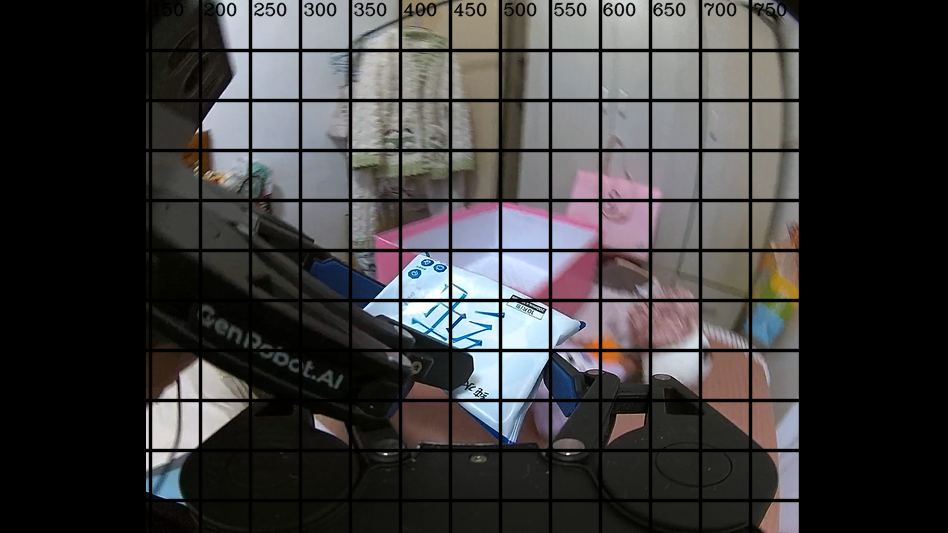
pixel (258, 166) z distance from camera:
105.0 cm
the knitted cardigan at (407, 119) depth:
102.1 cm
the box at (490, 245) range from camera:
58.3 cm
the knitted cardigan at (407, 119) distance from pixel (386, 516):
122.8 cm
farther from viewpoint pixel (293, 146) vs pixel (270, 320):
Pixel (293, 146)
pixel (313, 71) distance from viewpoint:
109.3 cm
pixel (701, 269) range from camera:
96.1 cm
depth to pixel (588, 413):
7.2 cm
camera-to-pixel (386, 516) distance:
3.8 cm
